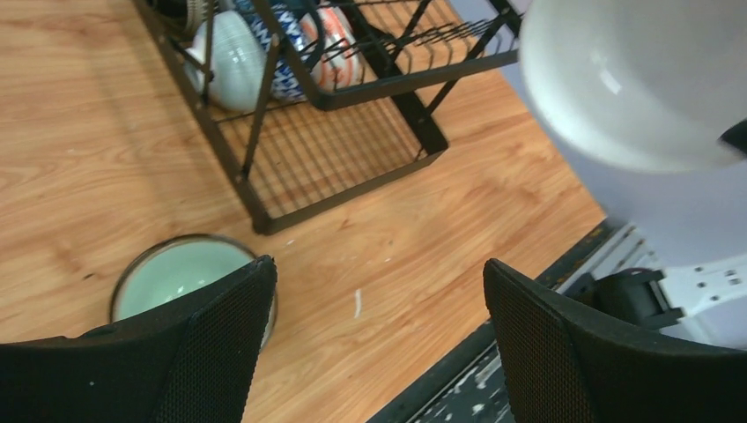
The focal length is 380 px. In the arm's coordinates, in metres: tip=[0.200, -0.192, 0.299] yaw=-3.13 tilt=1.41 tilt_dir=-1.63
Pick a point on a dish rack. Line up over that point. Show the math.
Dish rack: at (306, 153)
Where the gripper would land: (263, 365)
Error right in the picture ≈ 0.011 m
Error up in the picture ≈ 0.265 m
Picture right, in the arm's axes = (cos(yaw), sin(yaw)) = (cos(-3.13), sin(-3.13)) = (-1.000, -0.012)
Picture up, in the arm's axes = (-sin(yaw), cos(yaw)) = (0.012, -1.000)
Move = error right · picture right + error up · picture up = 0.011 · (-1.000, -0.012) + 0.265 · (0.012, -1.000) = (-0.008, -0.265) m
New position = tip + move = (0.200, -0.192) + (-0.008, -0.265) = (0.192, -0.457) m
Length of the move = √((-0.008)² + (-0.265)²) = 0.265 m
Already lined up (within 0.02 m)? 0.265 ≥ 0.02, so no
